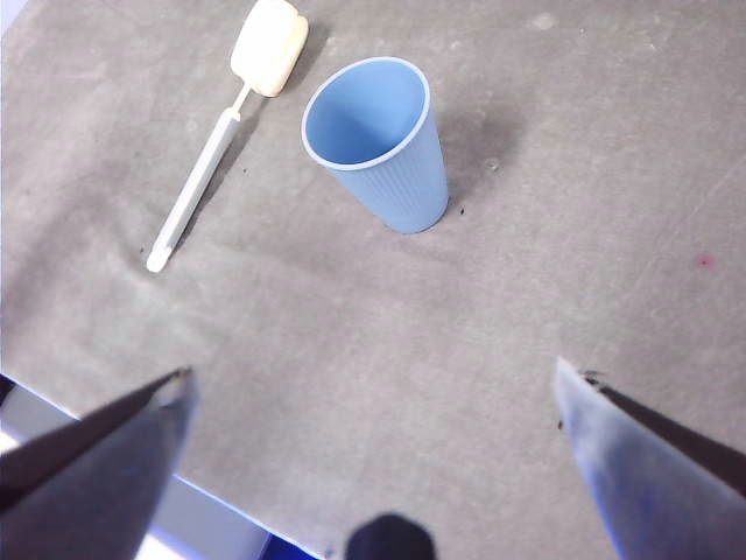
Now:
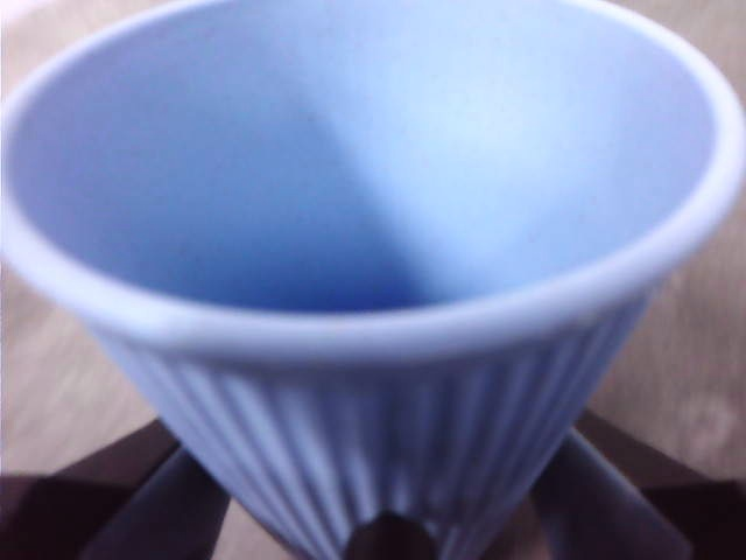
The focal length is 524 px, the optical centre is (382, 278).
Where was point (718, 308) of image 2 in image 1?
[498, 123]
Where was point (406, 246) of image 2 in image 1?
[380, 131]
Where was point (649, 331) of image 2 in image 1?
[474, 138]
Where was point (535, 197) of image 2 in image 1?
[410, 112]
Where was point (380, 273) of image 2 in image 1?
[373, 142]
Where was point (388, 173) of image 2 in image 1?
[370, 111]
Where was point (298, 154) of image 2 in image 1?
[344, 114]
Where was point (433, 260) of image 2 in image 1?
[389, 134]
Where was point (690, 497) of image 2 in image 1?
on the gripper
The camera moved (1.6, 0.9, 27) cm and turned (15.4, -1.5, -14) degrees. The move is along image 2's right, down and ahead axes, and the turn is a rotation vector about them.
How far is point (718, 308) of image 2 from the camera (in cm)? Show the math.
Same point in image 1: (498, 123)
Lens distortion: small
Without the rotation = (498, 123) rotated by (-15.4, 1.5, 14) degrees = (525, 299)
Disparity in x = 525 − 718 = -193 px
Pixels from centre = 525 − 382 = 143 px
Depth = (focal length × move right − pixels from centre × move ahead) / disparity = (524 × 1.6 − 143 × 27) / (-193) = (838.4 − 3861) / (-193) = -3022.6 / (-193) = 15.7 cm
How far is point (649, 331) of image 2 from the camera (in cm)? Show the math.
Same point in image 1: (474, 138)
Lens distortion: small
Without the rotation = (474, 138) rotated by (-15.4, 1.5, 14) degrees = (499, 308)
Disparity in x = 499 − 649 = -150 px
Pixels from centre = 499 − 382 = 117 px
Depth = (focal length × move right − pixels from centre × move ahead) / disparity = (524 × 1.6 − 117 × 27) / (-150) = (838.4 − 3159) / (-150) = -2320.6 / (-150) = 15.5 cm
